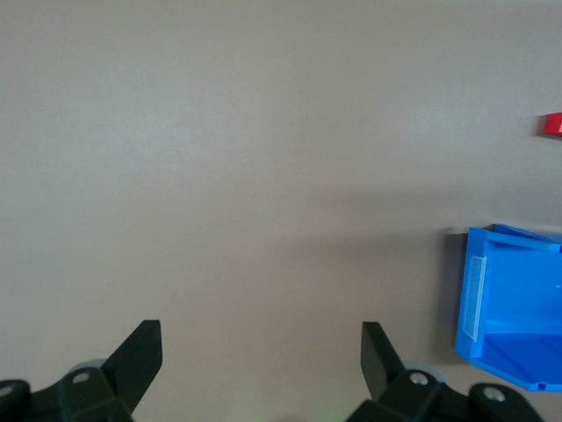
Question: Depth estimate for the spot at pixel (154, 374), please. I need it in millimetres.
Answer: The spot at pixel (154, 374) sits about 144 mm away.

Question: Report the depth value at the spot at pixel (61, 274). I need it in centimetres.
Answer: It's about 64.6 cm away.

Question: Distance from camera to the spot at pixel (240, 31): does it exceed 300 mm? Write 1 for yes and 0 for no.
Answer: 1

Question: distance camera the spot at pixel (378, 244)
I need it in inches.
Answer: Estimated at 25.3 in.

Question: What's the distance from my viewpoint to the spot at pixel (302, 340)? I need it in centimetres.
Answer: Close to 67.1 cm.

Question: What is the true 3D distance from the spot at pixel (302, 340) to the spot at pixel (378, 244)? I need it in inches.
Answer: My estimate is 9.5 in.

